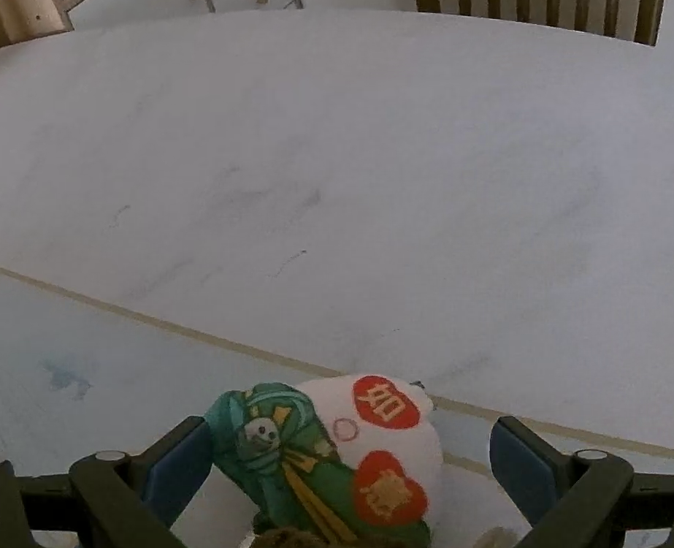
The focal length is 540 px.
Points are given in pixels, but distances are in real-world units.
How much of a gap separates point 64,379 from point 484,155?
0.23m

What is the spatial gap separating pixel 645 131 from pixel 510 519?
0.22 m

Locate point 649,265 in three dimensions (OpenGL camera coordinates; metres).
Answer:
(0.131, 0.005, -0.202)

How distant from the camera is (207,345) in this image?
0.22 meters

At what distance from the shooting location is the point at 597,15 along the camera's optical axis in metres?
0.79

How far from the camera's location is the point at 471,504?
15.9 centimetres

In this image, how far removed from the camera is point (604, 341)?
0.609ft

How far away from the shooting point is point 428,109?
0.964ft

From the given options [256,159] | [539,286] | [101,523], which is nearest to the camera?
[101,523]

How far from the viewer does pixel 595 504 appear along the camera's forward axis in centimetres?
7.0

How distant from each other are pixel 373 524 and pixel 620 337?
4.91 inches

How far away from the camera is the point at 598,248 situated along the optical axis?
0.21m

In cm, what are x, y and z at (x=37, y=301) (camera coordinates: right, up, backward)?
(-15.9, -1.3, -25.8)

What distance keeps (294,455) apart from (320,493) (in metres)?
0.01

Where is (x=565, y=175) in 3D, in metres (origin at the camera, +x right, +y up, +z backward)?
(0.109, 0.048, -0.243)

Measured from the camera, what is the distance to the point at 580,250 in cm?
21.4

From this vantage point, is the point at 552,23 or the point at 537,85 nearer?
the point at 537,85

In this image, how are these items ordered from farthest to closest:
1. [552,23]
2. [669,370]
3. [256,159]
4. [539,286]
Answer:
[552,23] → [256,159] → [539,286] → [669,370]

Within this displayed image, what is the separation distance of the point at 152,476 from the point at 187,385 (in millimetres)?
122

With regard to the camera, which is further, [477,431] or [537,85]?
[537,85]

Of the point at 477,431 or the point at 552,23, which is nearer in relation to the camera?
the point at 477,431

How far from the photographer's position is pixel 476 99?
0.961 feet

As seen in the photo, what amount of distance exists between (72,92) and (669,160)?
0.45 meters
